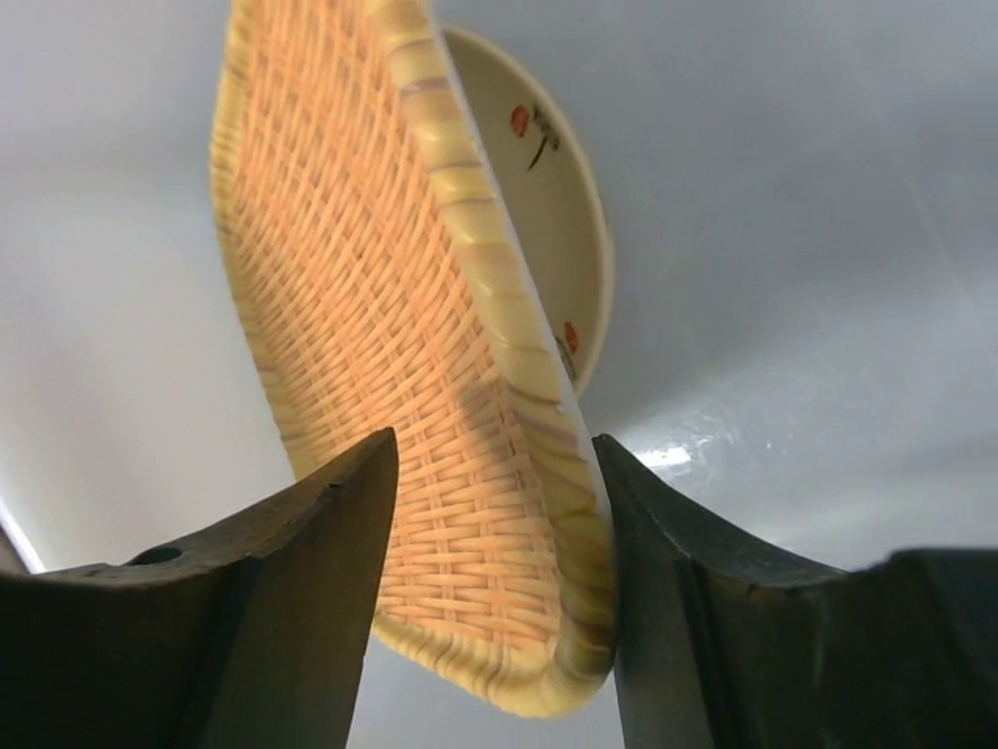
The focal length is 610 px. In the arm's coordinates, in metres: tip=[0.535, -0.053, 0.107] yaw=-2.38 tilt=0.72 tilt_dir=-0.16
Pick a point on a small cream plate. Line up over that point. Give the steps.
Small cream plate: at (569, 205)
Where the gripper would land: (488, 447)
Gap right in the image ≈ -0.012 m (as if seen from straight overhead; perspective puts the point's pixel right of the landing spot)
Gap up in the image ≈ 0.053 m
Image right, in the arm's axes = (cos(yaw), sin(yaw)) = (cos(-2.38), sin(-2.38)) = (-0.724, -0.690)
Image up, in the arm's axes = (-sin(yaw), cos(yaw)) = (0.690, -0.724)
Move = gap right × image right + gap up × image up = -0.012 × (-0.724, -0.690) + 0.053 × (0.690, -0.724) = (0.045, -0.030) m
Goal = tip + move = (0.535, -0.053) + (0.045, -0.030) = (0.580, -0.083) m
Distance to move = √(0.045² + (-0.030)²) = 0.054 m
Lined up before moving (within 0.02 m)? 0.054 ≥ 0.02, so no
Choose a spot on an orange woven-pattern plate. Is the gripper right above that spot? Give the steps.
Orange woven-pattern plate: at (390, 314)
Where the gripper would land: (488, 447)
Gap right in the image ≈ -0.035 m
Gap up in the image ≈ 0.027 m
Image right, in the arm's axes = (cos(yaw), sin(yaw)) = (cos(-2.38), sin(-2.38)) = (-0.724, -0.690)
Image up, in the arm's axes = (-sin(yaw), cos(yaw)) = (0.690, -0.724)
Move = gap right × image right + gap up × image up = -0.035 × (-0.724, -0.690) + 0.027 × (0.690, -0.724) = (0.044, 0.005) m
Goal = tip + move = (0.535, -0.053) + (0.044, 0.005) = (0.579, -0.048) m
Distance to move = √(0.044² + 0.005²) = 0.044 m
Lined up (within 0.02 m)? 0.044 ≥ 0.02, so no
